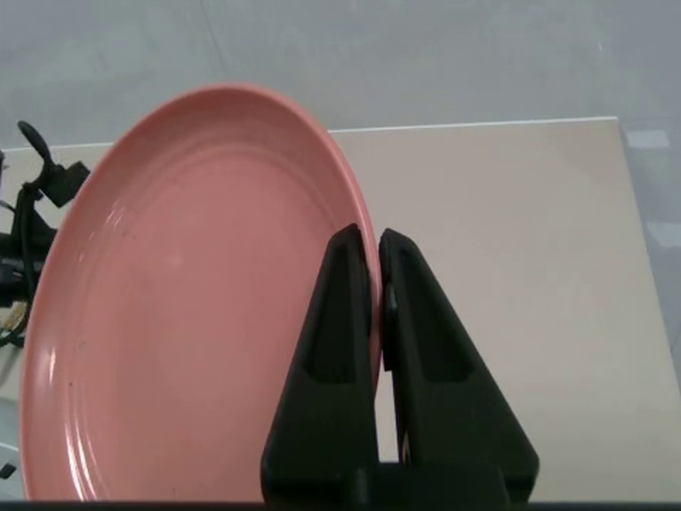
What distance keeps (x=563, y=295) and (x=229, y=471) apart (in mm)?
373

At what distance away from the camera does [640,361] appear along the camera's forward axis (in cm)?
36.2

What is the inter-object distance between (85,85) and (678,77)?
1022 mm

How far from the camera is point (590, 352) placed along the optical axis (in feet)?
1.238

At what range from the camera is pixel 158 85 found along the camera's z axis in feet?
2.886

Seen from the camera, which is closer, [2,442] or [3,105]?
[2,442]

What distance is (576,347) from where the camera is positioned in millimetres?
385

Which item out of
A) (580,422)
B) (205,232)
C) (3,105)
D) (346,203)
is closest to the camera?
(346,203)

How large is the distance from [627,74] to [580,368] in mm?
451

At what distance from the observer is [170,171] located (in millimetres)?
178

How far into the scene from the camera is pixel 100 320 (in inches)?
7.30

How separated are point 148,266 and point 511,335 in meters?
0.326

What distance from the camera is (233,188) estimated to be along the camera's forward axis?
0.165m

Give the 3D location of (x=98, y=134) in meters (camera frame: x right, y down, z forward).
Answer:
(-0.545, -0.272, 1.033)

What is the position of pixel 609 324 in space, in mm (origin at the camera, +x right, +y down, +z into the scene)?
(228, 59, 394)

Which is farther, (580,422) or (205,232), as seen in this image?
(580,422)

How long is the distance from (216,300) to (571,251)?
41.3 centimetres

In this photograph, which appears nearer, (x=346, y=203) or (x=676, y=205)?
(x=346, y=203)

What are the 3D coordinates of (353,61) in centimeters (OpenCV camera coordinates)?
(1.9, -30.1, 72.1)

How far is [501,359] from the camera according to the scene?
39.1 centimetres

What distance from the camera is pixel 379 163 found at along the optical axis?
0.692 metres

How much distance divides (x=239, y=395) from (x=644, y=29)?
671 mm

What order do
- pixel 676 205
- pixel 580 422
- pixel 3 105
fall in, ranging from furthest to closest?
1. pixel 3 105
2. pixel 676 205
3. pixel 580 422
